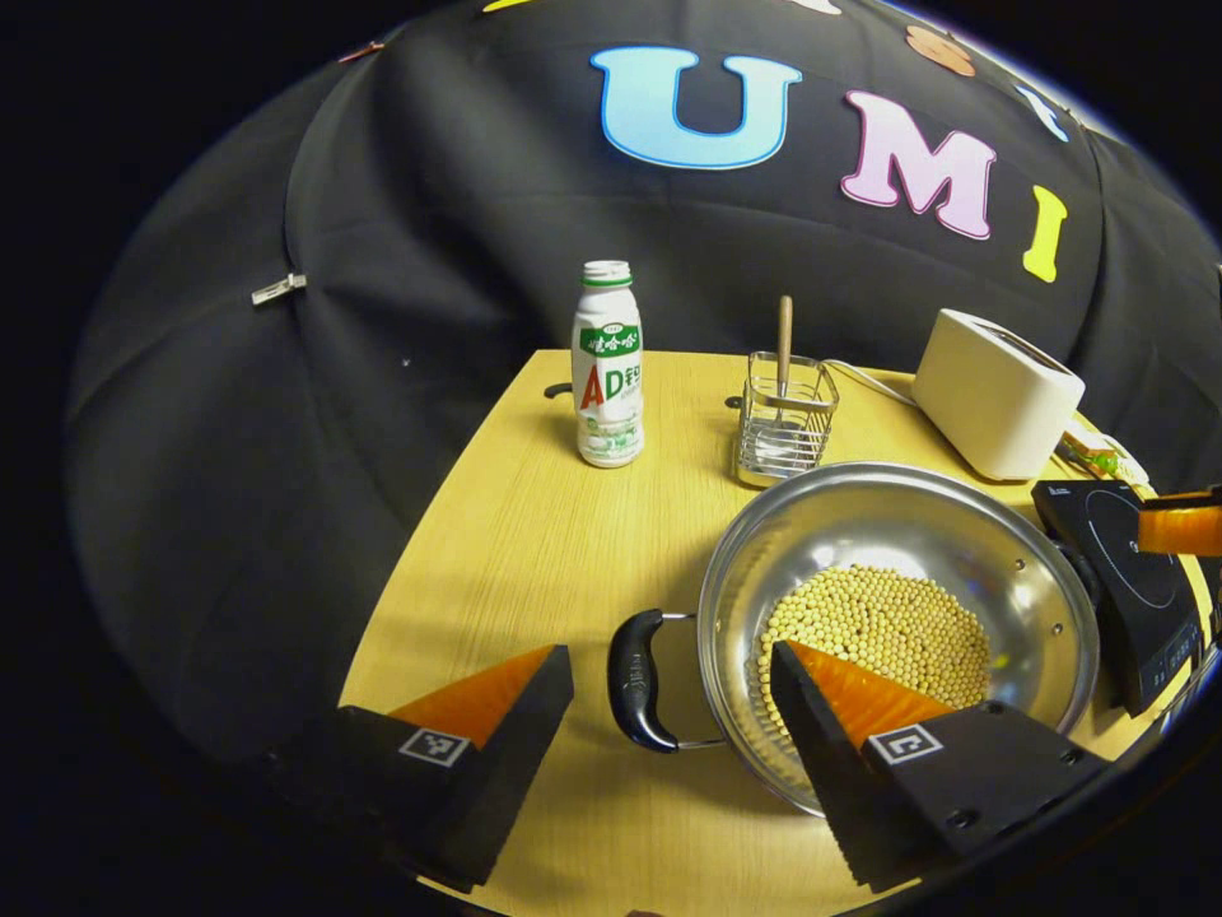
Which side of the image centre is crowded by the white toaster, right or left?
right

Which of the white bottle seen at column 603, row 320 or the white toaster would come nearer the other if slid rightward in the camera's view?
the white bottle

